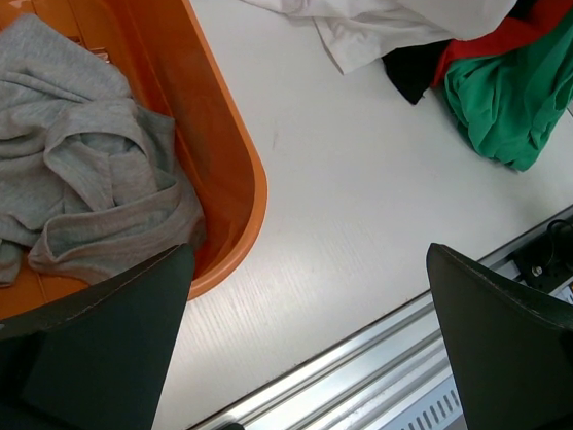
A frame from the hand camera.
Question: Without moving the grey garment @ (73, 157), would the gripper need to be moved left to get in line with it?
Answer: yes

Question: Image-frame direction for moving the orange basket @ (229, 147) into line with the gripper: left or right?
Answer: right

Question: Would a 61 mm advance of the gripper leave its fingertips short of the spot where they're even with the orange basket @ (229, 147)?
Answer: yes

